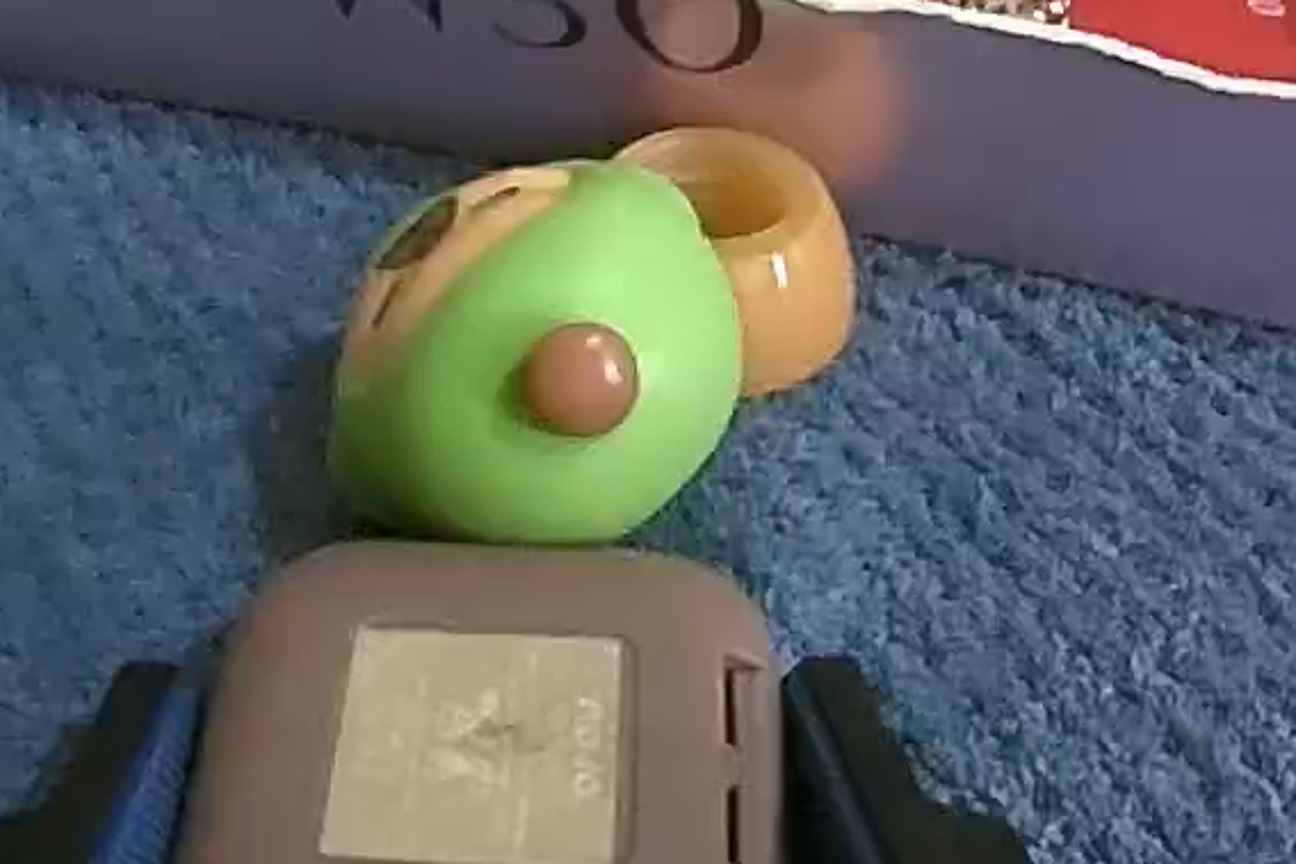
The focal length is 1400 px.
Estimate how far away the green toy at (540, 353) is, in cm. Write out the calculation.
True span: about 3.7 cm
Endpoints: (341, 353), (742, 353)
Span in the image = 742 - 341 = 401 px
Distance from the camera = focal length * true span / span in the image = 1400 * 3.7 / 401 = 12.9 cm
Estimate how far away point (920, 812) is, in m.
0.092
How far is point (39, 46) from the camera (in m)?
0.216
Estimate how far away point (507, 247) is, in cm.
12.3
